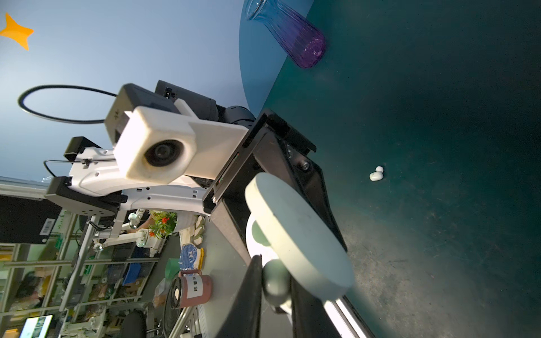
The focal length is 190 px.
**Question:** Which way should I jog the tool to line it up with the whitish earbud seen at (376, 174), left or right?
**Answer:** right

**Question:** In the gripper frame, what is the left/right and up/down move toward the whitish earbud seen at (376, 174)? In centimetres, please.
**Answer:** right by 18.4 cm and down by 9.1 cm

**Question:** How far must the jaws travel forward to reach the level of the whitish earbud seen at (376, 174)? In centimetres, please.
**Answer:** around 23.4 cm

